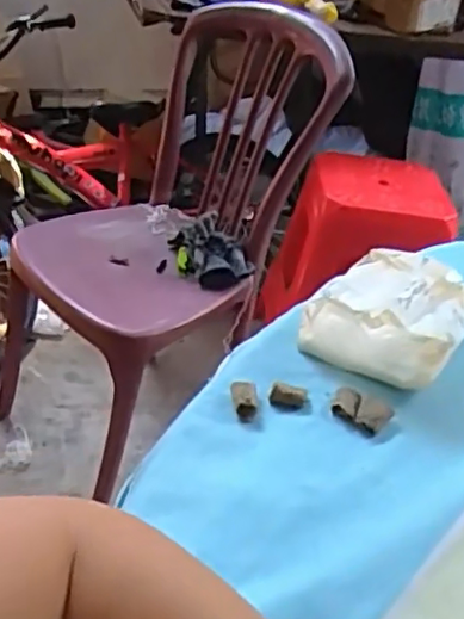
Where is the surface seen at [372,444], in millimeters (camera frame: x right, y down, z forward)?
(90, 85, 496)

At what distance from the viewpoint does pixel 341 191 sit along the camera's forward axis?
1.658 meters

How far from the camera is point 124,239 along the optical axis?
4.867 ft

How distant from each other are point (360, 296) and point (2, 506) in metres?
0.343

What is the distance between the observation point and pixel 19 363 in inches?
74.17

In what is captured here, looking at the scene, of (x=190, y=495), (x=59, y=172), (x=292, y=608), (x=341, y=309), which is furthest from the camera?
(x=59, y=172)

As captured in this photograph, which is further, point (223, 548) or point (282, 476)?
point (282, 476)

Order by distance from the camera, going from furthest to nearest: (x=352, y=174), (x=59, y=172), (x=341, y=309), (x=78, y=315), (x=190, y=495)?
(x=59, y=172), (x=352, y=174), (x=78, y=315), (x=341, y=309), (x=190, y=495)

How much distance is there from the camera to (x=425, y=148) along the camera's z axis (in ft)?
7.853

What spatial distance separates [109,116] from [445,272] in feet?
5.602

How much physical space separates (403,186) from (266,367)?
50.60 inches

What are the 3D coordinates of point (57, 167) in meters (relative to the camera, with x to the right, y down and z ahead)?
(-0.470, -0.382, 1.965)

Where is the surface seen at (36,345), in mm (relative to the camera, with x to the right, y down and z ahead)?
(-499, 91, 1893)

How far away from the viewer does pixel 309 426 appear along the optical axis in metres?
0.502

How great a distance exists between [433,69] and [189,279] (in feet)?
4.074

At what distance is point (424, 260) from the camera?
0.633 m

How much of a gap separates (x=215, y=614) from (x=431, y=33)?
1820 mm

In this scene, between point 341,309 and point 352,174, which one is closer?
point 341,309

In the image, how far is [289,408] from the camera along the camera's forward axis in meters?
0.512

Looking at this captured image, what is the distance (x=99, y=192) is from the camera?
6.875 feet

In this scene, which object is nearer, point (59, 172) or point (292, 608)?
point (292, 608)

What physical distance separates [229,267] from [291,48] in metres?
0.437

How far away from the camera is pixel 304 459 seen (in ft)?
1.563
